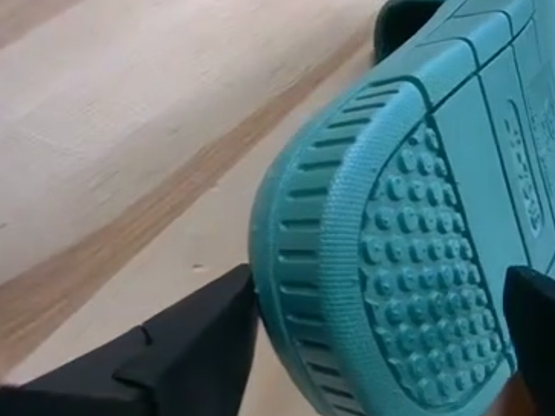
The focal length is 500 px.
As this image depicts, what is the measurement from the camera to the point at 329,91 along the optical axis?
185 mm

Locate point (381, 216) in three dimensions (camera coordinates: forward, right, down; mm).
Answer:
(96, 21, 2)

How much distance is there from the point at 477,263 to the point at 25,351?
11.1 cm

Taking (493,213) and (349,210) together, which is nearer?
(349,210)

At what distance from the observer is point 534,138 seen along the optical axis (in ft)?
0.46

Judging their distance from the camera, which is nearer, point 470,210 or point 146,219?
point 470,210

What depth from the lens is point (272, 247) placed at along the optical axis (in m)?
0.09

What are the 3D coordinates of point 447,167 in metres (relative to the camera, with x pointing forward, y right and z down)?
(0.111, 0.040, -0.009)

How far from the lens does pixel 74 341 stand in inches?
5.19

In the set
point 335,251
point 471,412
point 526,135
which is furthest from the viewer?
point 526,135

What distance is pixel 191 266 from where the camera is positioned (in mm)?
151

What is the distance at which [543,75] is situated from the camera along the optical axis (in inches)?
5.77

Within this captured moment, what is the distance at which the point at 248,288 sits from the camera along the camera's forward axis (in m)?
0.10

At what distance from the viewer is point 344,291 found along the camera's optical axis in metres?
0.09

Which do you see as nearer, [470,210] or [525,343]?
[525,343]

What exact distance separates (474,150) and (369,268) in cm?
4.7

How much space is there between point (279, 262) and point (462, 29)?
0.08 m

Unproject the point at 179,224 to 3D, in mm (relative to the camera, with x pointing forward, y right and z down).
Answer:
(149, -28, 5)

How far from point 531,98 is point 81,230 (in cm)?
13.2

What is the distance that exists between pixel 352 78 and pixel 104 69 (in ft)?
0.30

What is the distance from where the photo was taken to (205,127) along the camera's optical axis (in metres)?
0.15

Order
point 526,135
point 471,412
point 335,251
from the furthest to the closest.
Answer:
point 526,135, point 471,412, point 335,251

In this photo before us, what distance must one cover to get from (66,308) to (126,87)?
6.0 cm
